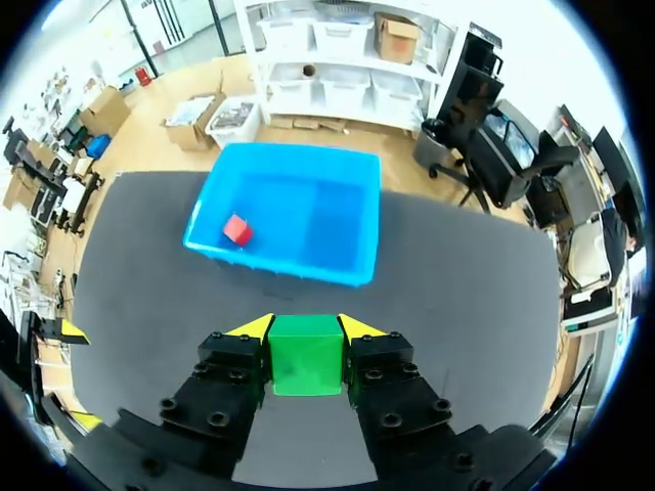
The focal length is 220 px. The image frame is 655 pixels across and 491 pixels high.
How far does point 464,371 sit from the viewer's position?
214mm

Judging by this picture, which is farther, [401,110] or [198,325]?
[401,110]

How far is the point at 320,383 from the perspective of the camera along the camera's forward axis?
86mm

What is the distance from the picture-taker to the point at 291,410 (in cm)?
21.4

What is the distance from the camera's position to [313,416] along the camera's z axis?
0.687 ft

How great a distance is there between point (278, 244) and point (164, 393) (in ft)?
1.036

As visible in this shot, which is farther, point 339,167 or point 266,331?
point 339,167

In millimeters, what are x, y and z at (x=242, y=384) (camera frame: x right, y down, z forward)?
(-26, 52, 61)

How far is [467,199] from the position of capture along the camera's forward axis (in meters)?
1.029

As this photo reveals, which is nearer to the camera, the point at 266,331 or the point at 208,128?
the point at 266,331

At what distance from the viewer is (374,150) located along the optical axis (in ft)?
4.161

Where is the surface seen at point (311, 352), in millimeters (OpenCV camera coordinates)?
(-2, 51, 88)

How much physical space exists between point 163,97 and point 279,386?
118.41 inches

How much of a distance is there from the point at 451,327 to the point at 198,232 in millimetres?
369

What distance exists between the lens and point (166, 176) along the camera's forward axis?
0.360 metres

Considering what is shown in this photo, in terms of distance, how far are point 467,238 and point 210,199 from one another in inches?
15.52

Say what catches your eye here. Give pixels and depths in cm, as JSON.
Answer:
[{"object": "green cube", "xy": [305, 354], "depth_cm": 8.7}]

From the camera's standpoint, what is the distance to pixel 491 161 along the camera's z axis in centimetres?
65.4
